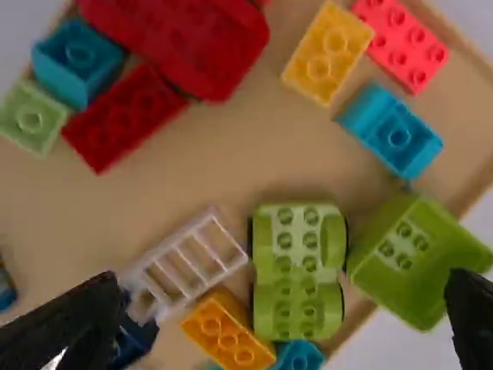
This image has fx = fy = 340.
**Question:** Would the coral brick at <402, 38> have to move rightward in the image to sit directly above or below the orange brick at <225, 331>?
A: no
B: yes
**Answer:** A

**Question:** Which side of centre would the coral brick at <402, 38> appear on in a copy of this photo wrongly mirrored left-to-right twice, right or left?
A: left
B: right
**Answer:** B

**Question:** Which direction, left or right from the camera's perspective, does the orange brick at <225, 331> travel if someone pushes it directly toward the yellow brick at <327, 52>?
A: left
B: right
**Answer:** B

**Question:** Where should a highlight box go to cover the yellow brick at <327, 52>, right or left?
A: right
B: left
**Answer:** A

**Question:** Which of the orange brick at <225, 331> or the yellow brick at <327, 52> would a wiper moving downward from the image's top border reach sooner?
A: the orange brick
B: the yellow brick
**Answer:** B

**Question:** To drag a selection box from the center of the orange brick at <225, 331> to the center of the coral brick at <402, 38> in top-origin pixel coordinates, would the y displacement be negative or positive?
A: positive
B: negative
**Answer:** B

